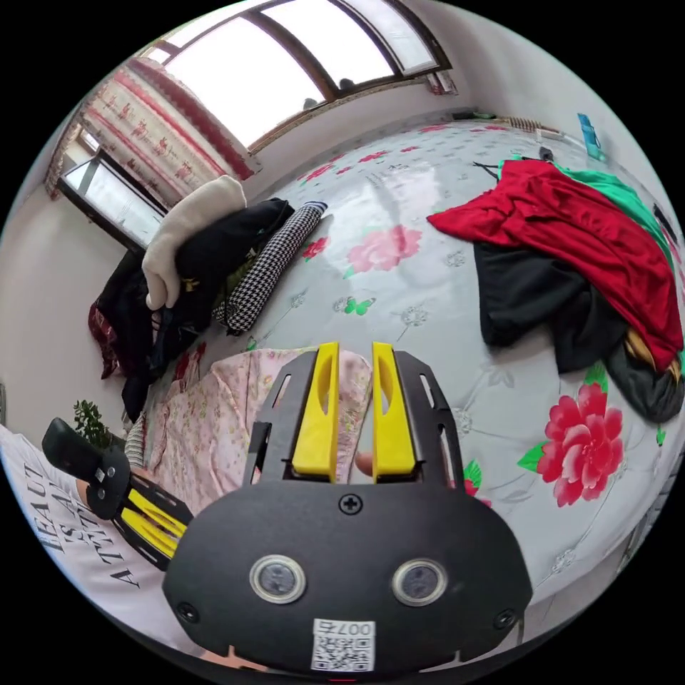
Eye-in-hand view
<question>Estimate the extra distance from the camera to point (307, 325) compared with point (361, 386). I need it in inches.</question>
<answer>Around 4 in</answer>
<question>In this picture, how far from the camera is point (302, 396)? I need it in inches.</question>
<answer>Around 3 in</answer>
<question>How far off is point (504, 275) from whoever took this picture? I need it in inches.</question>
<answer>Around 8 in</answer>
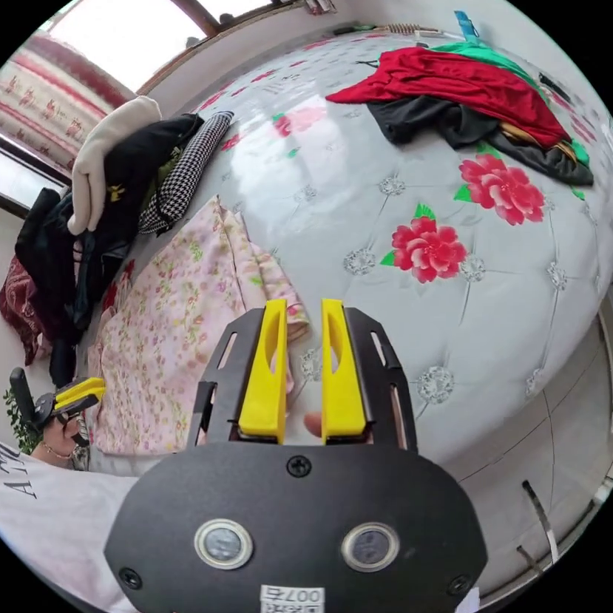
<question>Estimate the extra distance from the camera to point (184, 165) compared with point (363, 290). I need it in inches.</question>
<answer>Around 6 in</answer>
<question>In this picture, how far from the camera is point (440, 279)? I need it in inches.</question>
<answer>Around 8 in</answer>
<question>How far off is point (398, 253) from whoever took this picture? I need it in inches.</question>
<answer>Around 8 in</answer>
